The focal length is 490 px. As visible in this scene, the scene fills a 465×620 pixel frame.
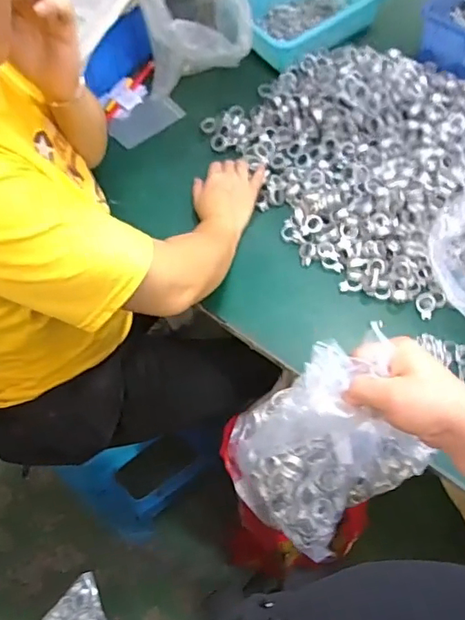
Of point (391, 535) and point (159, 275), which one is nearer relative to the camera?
point (159, 275)

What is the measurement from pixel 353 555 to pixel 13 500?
3.143 ft

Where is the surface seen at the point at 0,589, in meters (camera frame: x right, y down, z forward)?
(-0.625, 0.745, 1.213)

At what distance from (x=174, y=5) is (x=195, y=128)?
223 mm

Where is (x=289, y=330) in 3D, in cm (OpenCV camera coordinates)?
(8.6, 3.6, 73.6)

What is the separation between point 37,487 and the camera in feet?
4.353

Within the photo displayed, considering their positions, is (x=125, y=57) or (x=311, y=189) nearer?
(x=311, y=189)

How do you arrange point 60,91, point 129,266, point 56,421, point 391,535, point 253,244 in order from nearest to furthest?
1. point 129,266
2. point 60,91
3. point 56,421
4. point 253,244
5. point 391,535

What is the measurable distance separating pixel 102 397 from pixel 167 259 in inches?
11.85

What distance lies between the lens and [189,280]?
2.015ft

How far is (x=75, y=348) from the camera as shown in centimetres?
69.2

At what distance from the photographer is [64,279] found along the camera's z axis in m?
0.533

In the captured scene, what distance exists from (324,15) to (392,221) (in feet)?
1.641

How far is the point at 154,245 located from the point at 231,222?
208 mm

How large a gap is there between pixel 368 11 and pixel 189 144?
1.284 ft

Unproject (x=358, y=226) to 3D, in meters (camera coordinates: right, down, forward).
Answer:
(0.188, -0.115, 0.756)

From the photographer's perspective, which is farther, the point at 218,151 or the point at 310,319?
the point at 218,151

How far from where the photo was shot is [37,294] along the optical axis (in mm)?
546

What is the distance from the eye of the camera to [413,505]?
111.8 centimetres

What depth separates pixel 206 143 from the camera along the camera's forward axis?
3.039 feet

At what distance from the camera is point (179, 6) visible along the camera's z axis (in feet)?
3.313

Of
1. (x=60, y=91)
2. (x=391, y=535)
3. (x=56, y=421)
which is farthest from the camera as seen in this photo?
(x=391, y=535)

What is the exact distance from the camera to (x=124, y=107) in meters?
0.975
